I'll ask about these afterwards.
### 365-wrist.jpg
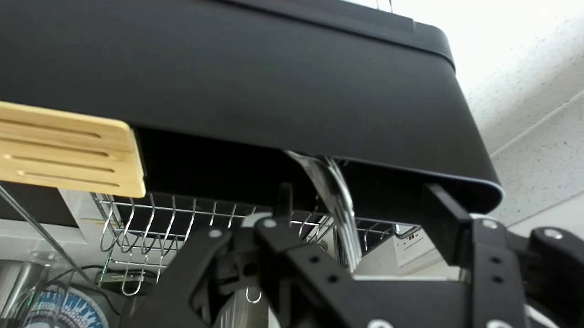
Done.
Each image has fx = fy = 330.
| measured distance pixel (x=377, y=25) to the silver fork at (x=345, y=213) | 140 mm |
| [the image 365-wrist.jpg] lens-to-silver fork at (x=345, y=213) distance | 155 mm |
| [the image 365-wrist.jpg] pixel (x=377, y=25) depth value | 225 mm |
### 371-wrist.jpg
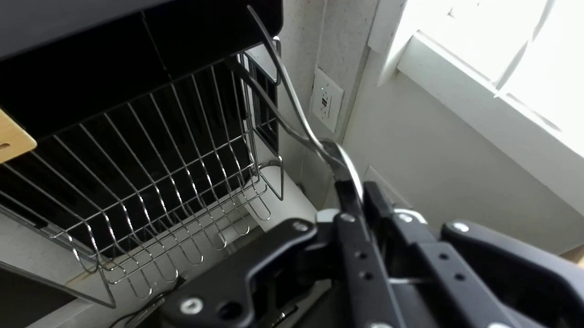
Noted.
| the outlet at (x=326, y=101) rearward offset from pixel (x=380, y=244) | 569 mm |
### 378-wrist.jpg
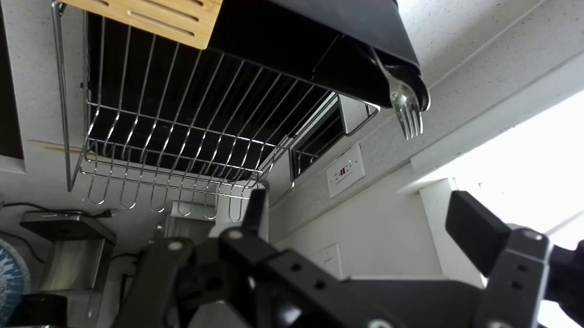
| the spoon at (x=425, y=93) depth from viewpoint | 309 mm |
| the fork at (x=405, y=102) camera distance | 317 mm |
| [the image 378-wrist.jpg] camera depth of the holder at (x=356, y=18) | 284 mm |
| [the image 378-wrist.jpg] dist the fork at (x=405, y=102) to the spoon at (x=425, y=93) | 19 mm |
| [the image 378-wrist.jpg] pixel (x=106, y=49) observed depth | 388 mm |
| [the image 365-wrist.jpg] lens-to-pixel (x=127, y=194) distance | 179 mm |
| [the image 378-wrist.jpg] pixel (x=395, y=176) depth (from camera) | 656 mm |
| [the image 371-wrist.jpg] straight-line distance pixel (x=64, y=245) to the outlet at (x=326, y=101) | 513 mm |
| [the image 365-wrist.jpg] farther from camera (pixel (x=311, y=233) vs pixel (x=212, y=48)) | pixel (x=311, y=233) |
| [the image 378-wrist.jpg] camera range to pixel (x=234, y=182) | 700 mm |
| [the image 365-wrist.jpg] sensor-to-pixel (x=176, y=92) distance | 148 mm |
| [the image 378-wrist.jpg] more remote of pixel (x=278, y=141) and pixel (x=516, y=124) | pixel (x=278, y=141) |
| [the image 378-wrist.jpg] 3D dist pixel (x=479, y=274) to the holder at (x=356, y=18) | 388 mm |
